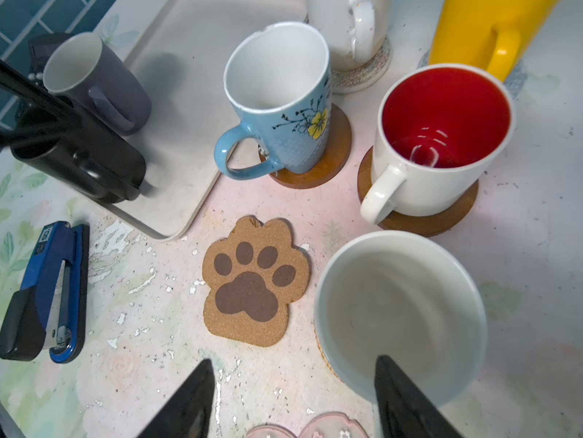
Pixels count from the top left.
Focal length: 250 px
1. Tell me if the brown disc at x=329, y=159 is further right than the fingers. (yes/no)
Yes.
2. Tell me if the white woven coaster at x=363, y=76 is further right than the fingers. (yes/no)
Yes.
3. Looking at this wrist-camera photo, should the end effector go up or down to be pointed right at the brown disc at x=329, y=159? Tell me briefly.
Up from the camera's view.
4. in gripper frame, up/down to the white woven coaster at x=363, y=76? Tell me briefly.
Should be 11 cm up.
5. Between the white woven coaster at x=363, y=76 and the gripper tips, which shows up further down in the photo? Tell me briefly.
The gripper tips are further down in the photo.
